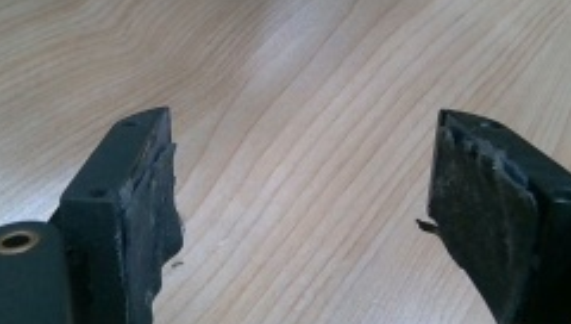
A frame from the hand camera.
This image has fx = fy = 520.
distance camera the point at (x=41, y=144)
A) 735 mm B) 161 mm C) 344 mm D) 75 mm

B

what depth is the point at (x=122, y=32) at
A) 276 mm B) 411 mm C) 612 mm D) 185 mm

D

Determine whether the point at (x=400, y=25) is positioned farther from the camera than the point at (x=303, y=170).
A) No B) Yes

B

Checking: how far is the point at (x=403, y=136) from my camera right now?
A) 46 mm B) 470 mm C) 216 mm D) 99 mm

C

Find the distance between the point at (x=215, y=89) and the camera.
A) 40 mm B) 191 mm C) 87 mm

B

